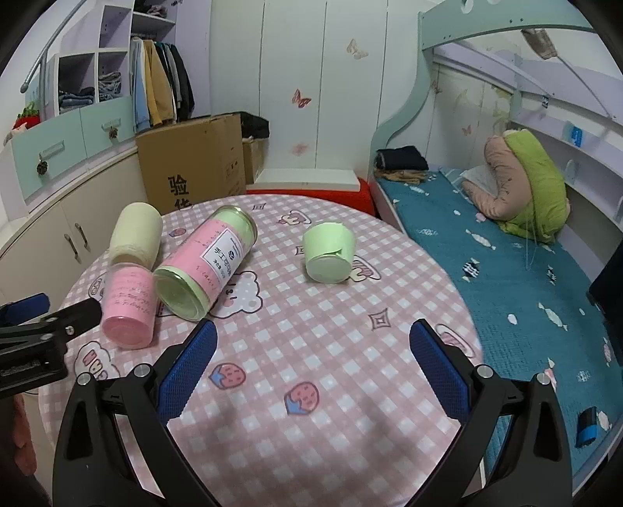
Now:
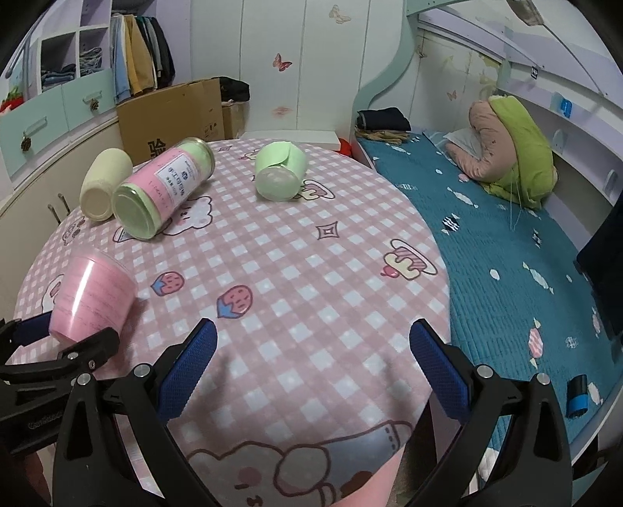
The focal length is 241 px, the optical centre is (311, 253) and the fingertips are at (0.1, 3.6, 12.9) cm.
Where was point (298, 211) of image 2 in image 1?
[348, 296]
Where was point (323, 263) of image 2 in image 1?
[379, 355]
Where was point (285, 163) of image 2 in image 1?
[340, 252]
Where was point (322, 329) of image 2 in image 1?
[383, 420]
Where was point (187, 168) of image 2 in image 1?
[233, 246]
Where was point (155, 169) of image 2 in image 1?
[200, 249]
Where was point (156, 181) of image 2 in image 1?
[204, 265]
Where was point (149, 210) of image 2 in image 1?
[198, 296]
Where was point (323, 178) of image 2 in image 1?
[366, 252]
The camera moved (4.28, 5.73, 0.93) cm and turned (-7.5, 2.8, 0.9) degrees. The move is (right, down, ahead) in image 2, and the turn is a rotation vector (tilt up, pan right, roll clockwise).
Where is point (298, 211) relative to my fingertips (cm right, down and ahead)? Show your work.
Match in image 1: (348, 296)
Lens distortion: small
With the camera's turn undone = (348, 296) rotated by (7.5, -2.8, -0.9) degrees = (336, 263)
Disparity in y = 263 - 211 = 52 px
Pixels from centre = 263 - 253 = 10 px
Depth = (focal length * move down - pixels from centre * move ahead) / disparity = (241 * 5.73 - 10 * 0.93) / 52 = (1380.93 - 9.3) / 52 = 1371.63 / 52 = 26.4 cm
Right of the camera = (x - centre x) * depth / focal length = (298 - 311) * 26.4 / 241 = -1.4 cm
Down from the camera = (y - centre y) * depth / focal length = (211 - 253) * 26.4 / 241 = -4.6 cm
From the fingertips = (right, down, depth) - fingertips = (-1.4, -4.6, 26.4) - (0.1, 3.6, 12.9) = (-1.5, -8.2, 13.5) cm
Would closing now pinch that exact spot? no
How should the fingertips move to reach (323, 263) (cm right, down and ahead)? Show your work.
Match in image 1: (379, 355)
Lens distortion: too large to triangulate
Estimated depth: about 20.3 cm
Right of the camera = (x - centre x) * depth / focal length = (323 - 311) * 20.3 / 241 = 1.0 cm
Down from the camera = (y - centre y) * depth / focal length = (263 - 253) * 20.3 / 241 = 0.8 cm
From the fingertips = (right, down, depth) - fingertips = (1.0, 0.8, 20.3) - (0.1, 3.6, 12.9) = (0.9, -2.8, 7.4) cm
Would closing now pinch that exact spot? no
